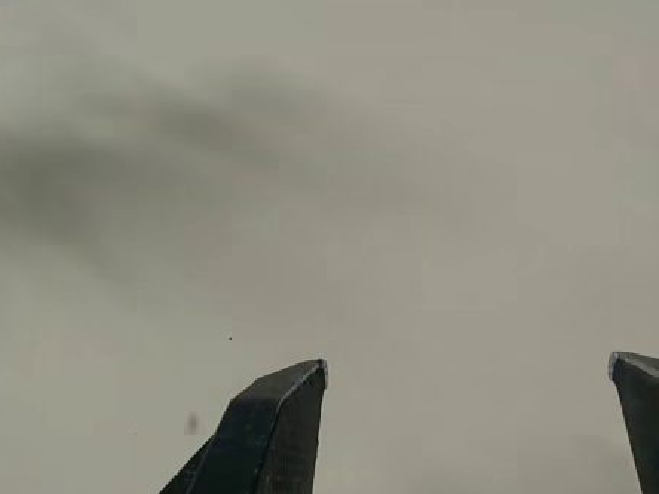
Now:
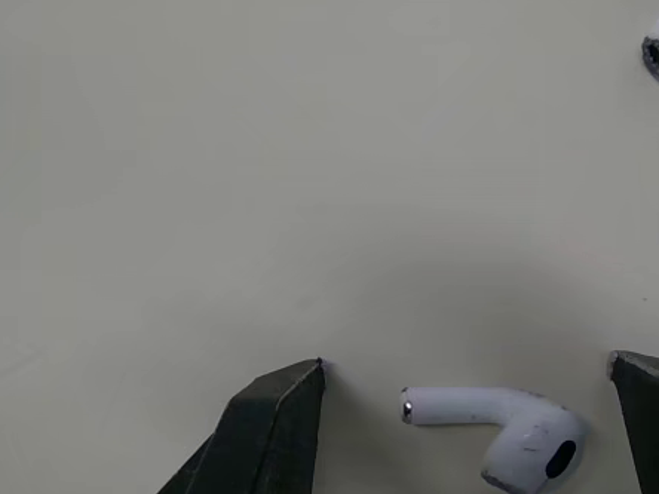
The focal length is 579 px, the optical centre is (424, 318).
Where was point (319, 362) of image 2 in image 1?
moved
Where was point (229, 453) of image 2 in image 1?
on the gripper
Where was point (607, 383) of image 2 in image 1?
moved
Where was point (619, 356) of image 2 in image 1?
on the gripper
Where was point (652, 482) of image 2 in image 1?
on the gripper
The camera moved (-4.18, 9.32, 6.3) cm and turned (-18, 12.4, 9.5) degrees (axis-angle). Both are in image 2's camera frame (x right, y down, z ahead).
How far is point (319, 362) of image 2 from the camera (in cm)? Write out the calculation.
In image 1: it moved, so can't triangulate
Estimated depth ~ 9.9 cm
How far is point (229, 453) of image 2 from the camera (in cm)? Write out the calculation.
In image 1: it moves with the camera, so can't triangulate
Estimated depth ~ 6.8 cm
